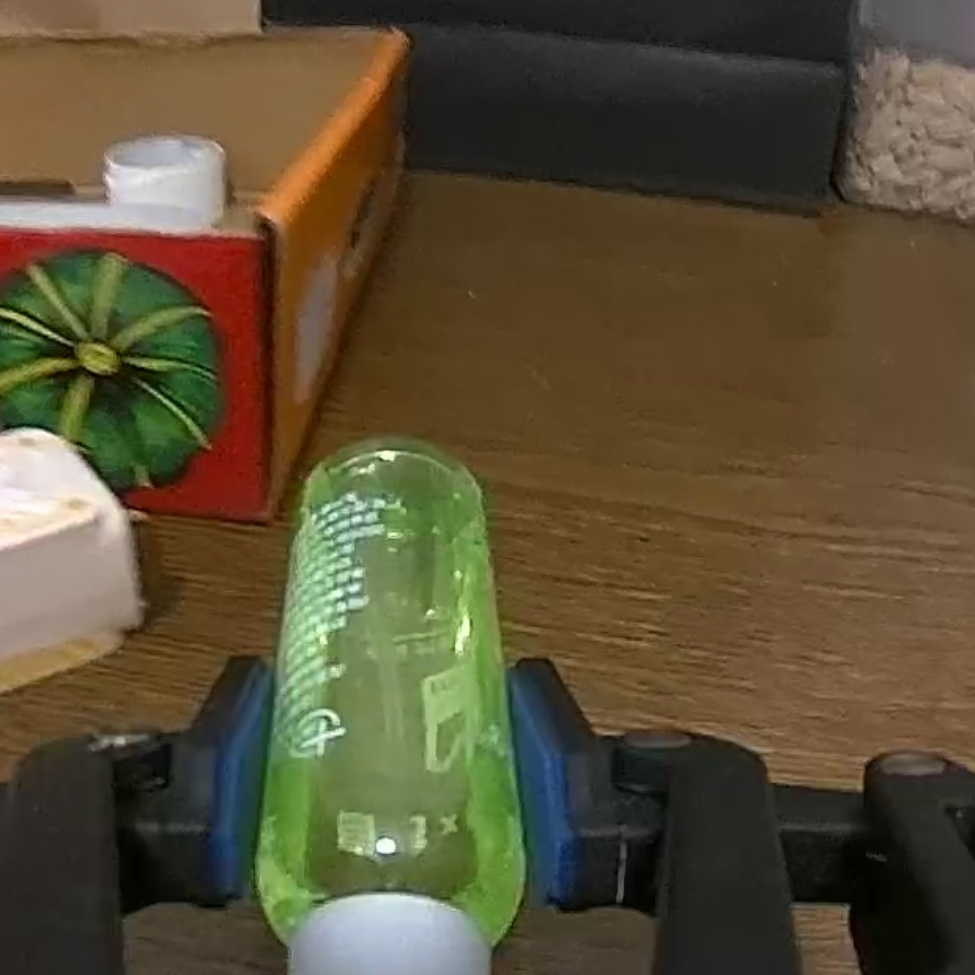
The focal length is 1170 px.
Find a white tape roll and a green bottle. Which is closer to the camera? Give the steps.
White tape roll: at (163, 185), depth ≈ 41.8 cm
Green bottle: at (388, 689), depth ≈ 12.3 cm
Compare the depths: 12.3 < 41.8
Closer: green bottle
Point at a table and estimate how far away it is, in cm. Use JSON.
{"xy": [782, 470], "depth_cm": 29.1}
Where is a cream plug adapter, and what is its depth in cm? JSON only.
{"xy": [5, 574], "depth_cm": 20.2}
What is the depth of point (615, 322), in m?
0.37
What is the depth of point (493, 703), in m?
0.13
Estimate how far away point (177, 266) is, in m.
0.23
